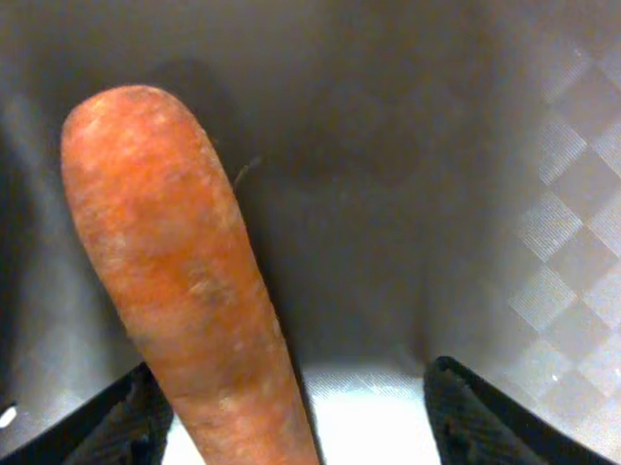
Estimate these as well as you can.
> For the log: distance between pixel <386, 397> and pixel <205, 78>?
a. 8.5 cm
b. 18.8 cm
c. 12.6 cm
a. 8.5 cm
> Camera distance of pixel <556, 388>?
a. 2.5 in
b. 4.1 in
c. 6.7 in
b. 4.1 in
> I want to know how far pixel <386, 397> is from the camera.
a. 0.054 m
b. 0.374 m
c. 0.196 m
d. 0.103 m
d. 0.103 m
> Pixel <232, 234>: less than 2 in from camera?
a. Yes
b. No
b. No
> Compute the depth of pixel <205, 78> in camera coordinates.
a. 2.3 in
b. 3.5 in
b. 3.5 in
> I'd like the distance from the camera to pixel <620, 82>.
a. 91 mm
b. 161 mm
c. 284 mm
a. 91 mm
